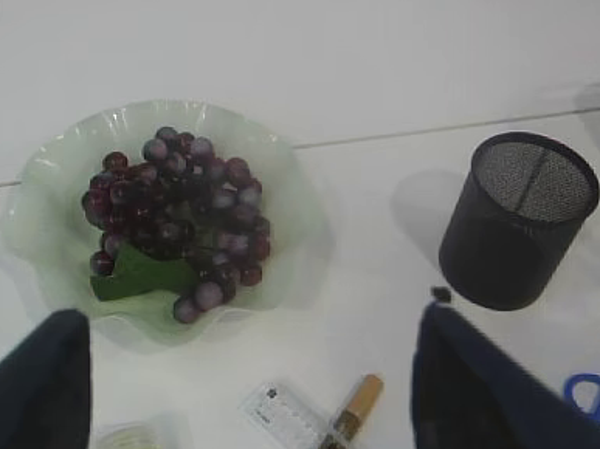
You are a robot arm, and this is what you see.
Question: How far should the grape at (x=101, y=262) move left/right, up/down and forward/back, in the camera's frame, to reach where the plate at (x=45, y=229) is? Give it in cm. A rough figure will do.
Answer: 4 centimetres to the left, 2 centimetres up, 2 centimetres forward

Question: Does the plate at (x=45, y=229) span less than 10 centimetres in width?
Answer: no

